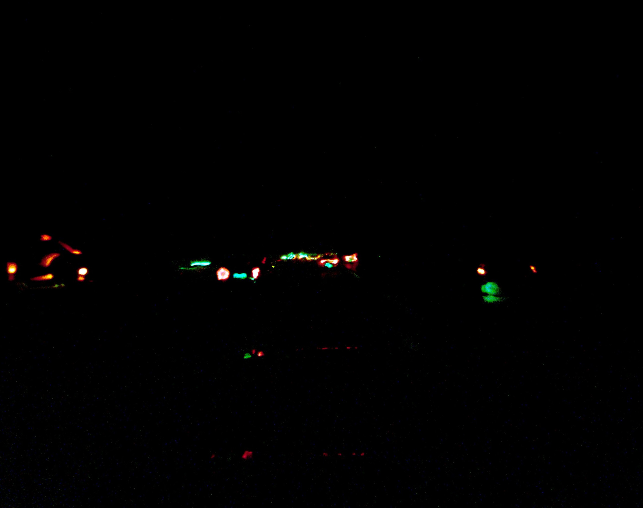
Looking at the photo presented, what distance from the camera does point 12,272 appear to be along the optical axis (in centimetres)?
519

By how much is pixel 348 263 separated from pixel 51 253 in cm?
3372

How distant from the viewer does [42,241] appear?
5830 millimetres

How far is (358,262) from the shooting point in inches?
1494

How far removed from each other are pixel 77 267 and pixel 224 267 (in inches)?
145

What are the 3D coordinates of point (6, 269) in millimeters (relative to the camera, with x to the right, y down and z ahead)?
(-6801, 356, 5127)

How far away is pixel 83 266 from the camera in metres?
6.69

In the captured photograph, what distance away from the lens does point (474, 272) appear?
5749 mm

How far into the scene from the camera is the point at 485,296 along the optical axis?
17.1 ft

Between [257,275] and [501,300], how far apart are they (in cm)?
687

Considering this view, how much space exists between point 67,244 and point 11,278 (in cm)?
143

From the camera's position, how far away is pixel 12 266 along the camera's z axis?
5.20 m

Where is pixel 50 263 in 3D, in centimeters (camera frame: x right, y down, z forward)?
(-677, 27, 591)

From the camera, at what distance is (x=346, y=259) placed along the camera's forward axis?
1499 inches

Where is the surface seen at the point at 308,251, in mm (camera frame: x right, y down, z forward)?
(-4375, -192, 61166)

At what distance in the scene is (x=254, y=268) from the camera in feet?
27.9
